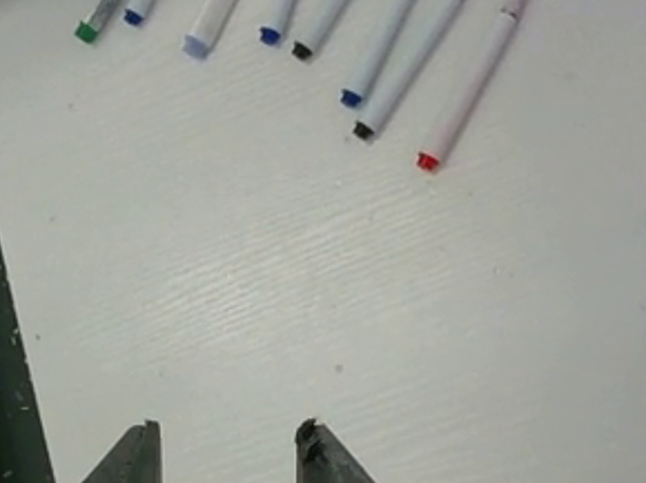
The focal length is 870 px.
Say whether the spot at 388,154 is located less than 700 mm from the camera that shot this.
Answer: Yep
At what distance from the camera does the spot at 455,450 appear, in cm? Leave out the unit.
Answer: 35.5
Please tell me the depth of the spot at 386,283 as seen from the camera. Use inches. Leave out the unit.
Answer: 14.8
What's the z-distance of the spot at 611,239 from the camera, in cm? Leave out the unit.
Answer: 35.6
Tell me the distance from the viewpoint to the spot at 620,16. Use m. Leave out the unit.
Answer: 0.373
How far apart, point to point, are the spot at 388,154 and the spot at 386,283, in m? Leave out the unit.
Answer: 0.057
